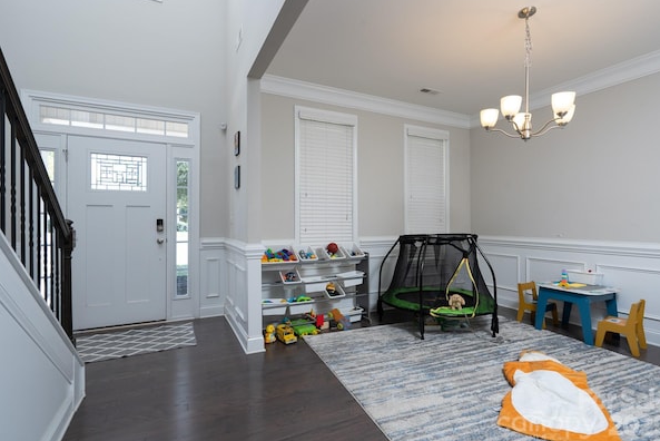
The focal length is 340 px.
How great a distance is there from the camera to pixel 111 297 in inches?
144

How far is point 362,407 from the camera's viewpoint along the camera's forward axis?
2.11 meters

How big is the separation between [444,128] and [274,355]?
3.81 m

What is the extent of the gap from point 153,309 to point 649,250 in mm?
5115

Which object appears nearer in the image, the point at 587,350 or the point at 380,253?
the point at 587,350

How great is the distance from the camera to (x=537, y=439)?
1.79 m

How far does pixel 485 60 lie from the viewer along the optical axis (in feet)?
10.6

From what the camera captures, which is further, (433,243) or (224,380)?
(433,243)

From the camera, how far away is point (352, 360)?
9.17 feet

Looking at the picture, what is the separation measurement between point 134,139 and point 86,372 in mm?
2339

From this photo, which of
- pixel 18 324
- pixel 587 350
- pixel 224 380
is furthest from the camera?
pixel 587 350

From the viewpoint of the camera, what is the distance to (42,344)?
1.69 meters

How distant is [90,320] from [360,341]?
281cm

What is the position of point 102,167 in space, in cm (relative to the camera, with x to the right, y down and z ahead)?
(-241, -56, 361)

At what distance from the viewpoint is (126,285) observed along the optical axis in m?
3.72

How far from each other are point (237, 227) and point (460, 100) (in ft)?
10.5

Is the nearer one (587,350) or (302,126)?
(587,350)

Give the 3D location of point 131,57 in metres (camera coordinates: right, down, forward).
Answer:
(-2.17, -1.79, 3.71)

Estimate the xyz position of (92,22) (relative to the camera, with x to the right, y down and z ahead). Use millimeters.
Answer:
(-2486, -2075, 3556)

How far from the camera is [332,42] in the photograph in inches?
116

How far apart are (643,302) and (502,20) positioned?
8.98ft

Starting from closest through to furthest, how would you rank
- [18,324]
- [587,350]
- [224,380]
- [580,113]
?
[18,324] < [224,380] < [587,350] < [580,113]

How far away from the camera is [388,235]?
4463mm
